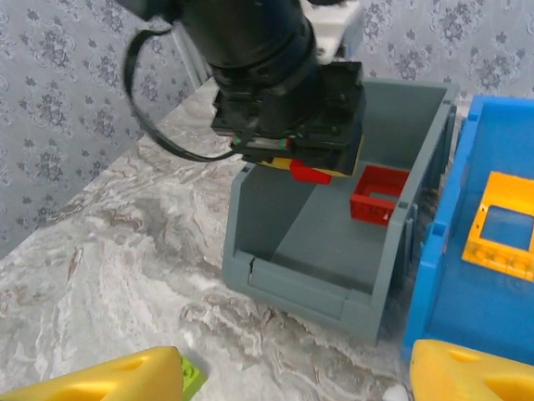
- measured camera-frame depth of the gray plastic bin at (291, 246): 40 cm.
